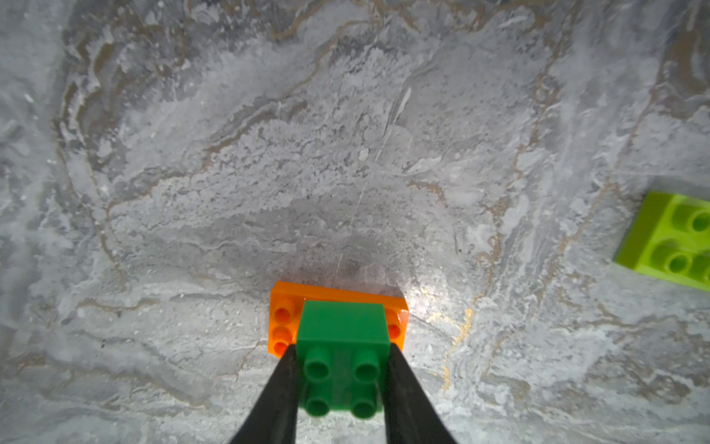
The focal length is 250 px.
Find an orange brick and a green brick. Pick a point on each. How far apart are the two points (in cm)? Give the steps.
Orange brick: at (289, 295), depth ~ 11.2 cm
Green brick: at (344, 336), depth ~ 8.1 cm
Gap in the image plane ~ 2.5 cm
Depth gap = 11.2 - 8.1 = 3.1 cm
Total distance = sqrt(gap in the image plane**2 + depth gap**2) = sqrt(2.5**2 + 3.1**2) = 4.0 cm
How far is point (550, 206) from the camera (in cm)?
10.9
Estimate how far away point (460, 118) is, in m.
0.10
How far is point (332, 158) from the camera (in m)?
0.11
